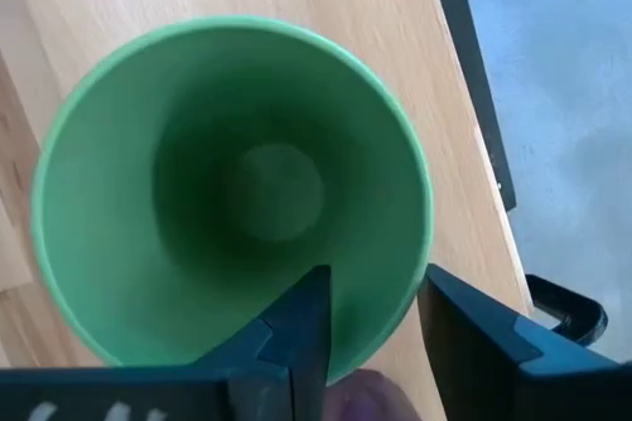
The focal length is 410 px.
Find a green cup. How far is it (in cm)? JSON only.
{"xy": [220, 184], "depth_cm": 18.1}
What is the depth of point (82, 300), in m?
0.093
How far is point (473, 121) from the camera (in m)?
0.220
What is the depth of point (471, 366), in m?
0.074
